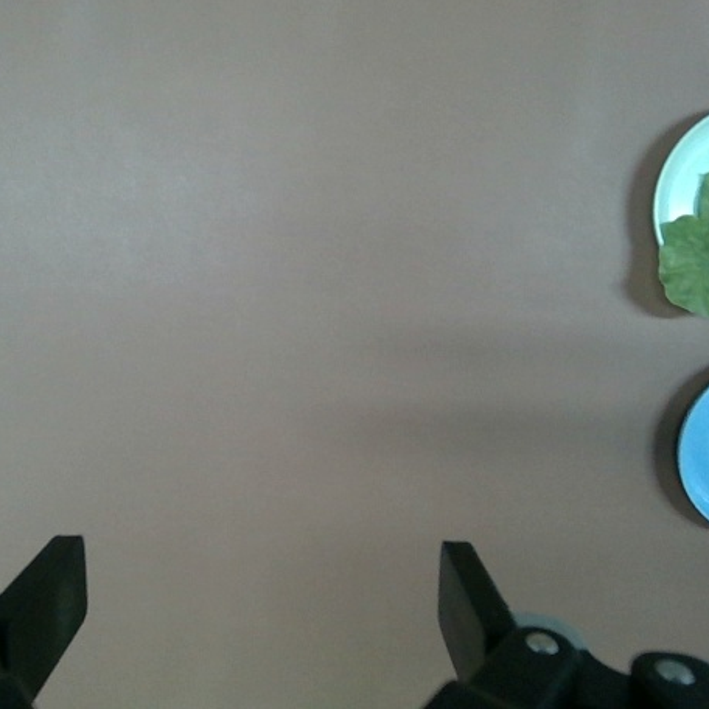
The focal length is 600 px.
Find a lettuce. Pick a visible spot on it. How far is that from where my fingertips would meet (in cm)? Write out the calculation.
Where the fingertips would meet: pixel (264, 570), depth ≈ 16.4 cm
Lettuce: pixel (703, 280), depth ≈ 60.4 cm
Forward = object depth - fingertip depth = 60.4 - 16.4 = 44.0 cm
Right of the fingertips ≈ 41.6 cm
Down from the fingertips ≈ -12.5 cm
Straight-line distance = √(forward² + right² + down²) = √(44.0² + 41.6² + (-12.5)²) = 61.8 cm
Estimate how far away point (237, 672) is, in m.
0.682
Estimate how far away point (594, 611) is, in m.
0.677
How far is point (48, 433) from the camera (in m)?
0.645
